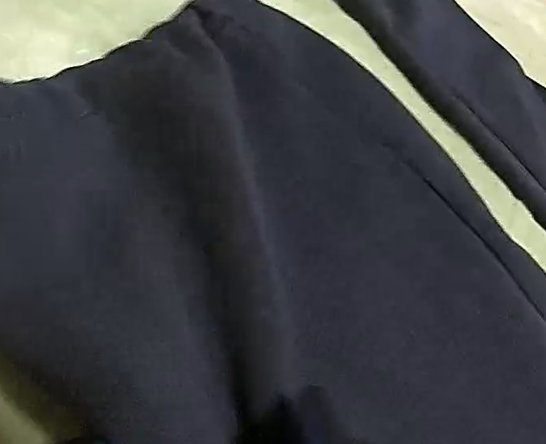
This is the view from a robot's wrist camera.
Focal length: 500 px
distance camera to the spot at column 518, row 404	0.186 meters
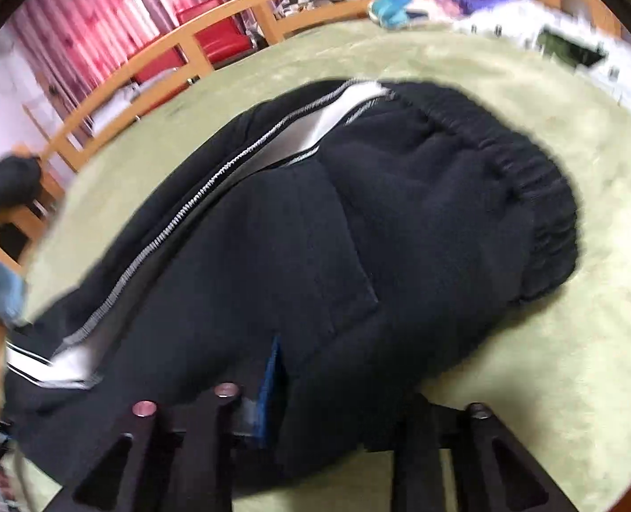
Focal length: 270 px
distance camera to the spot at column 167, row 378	0.119 meters
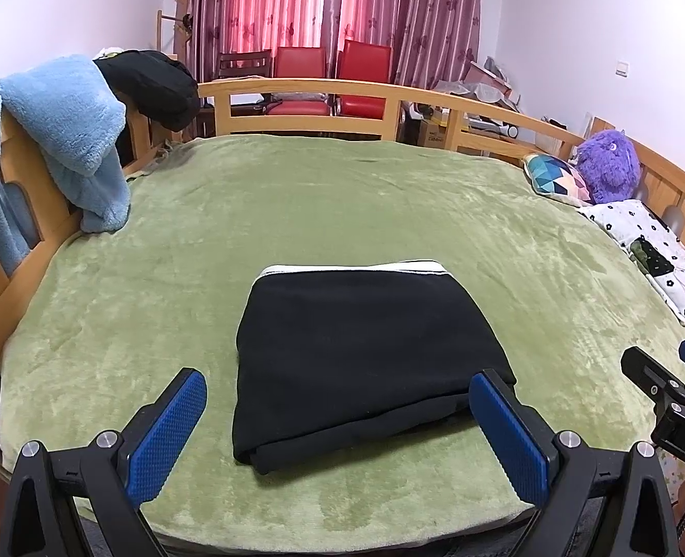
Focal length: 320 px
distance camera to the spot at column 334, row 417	0.284 meters
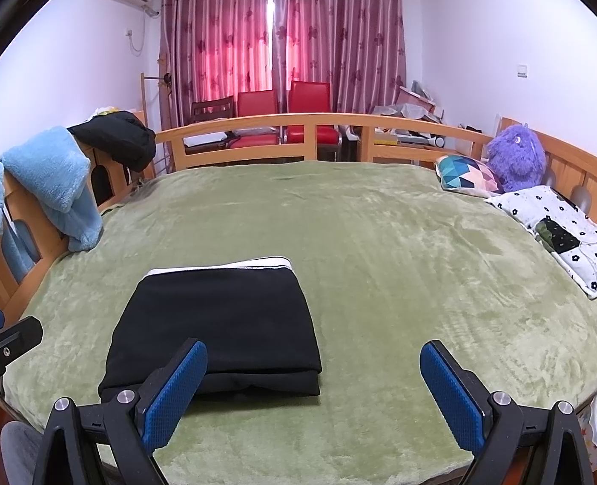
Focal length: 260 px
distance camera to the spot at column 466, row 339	0.361 meters
